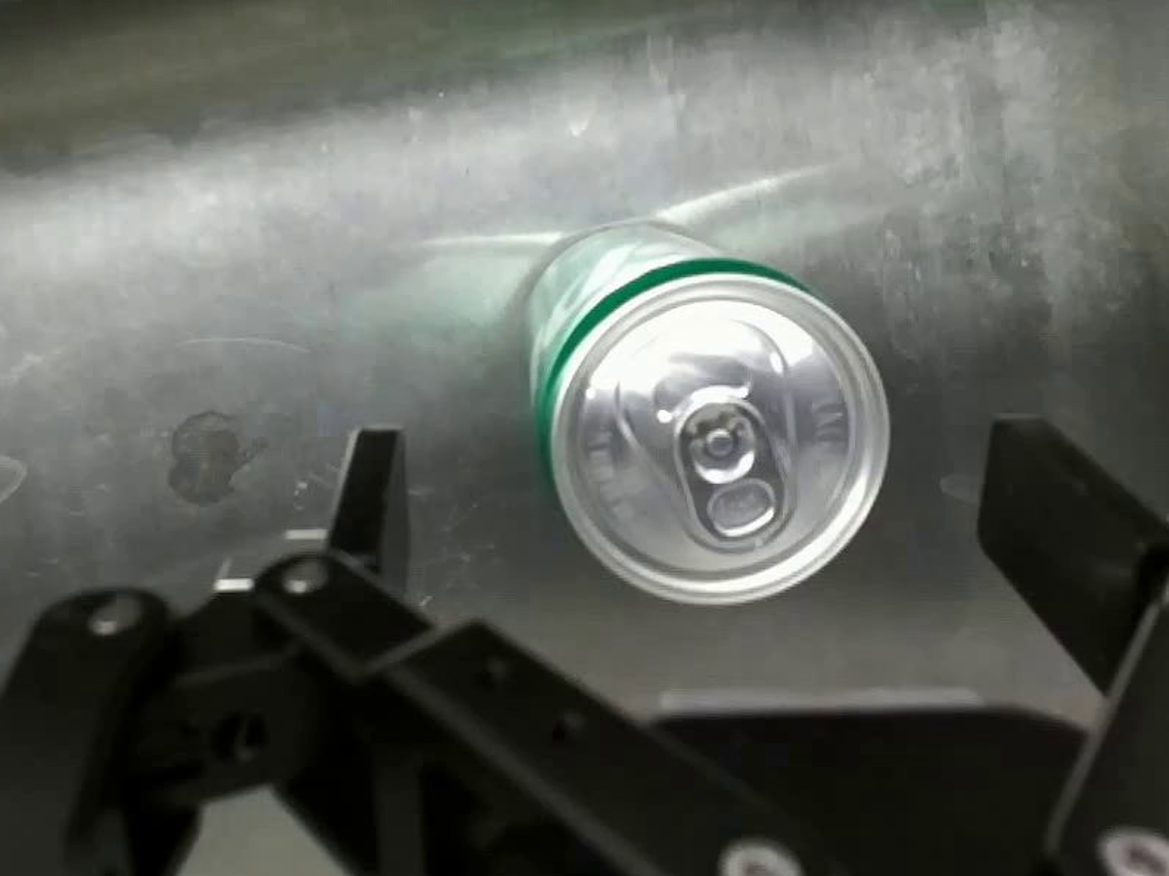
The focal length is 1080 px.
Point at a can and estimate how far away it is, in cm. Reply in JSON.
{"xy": [700, 373], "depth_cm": 17.0}
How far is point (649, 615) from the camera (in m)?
0.286
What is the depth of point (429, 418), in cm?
27.6
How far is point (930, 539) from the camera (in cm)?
28.1
